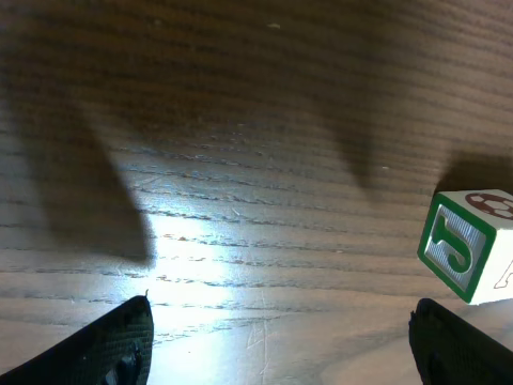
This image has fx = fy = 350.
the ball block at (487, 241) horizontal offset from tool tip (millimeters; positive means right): 56
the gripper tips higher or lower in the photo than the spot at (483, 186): lower
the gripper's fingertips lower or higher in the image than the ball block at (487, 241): lower
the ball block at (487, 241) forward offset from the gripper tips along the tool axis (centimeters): 0.7
